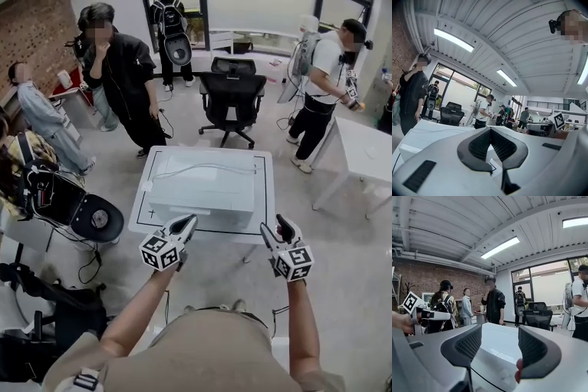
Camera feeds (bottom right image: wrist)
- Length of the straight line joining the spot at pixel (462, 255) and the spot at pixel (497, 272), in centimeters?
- Straight line: 208.1 cm.
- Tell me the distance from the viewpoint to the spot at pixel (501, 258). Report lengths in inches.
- I'd estimate 114.2 in.
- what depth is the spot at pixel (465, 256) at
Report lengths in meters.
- Depth: 2.339 m.
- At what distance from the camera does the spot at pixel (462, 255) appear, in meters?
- The camera is 2.507 m from the spot at pixel (462, 255).
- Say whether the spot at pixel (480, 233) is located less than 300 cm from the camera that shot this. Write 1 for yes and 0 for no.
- 1
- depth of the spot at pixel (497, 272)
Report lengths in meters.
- 3.948 m or so.
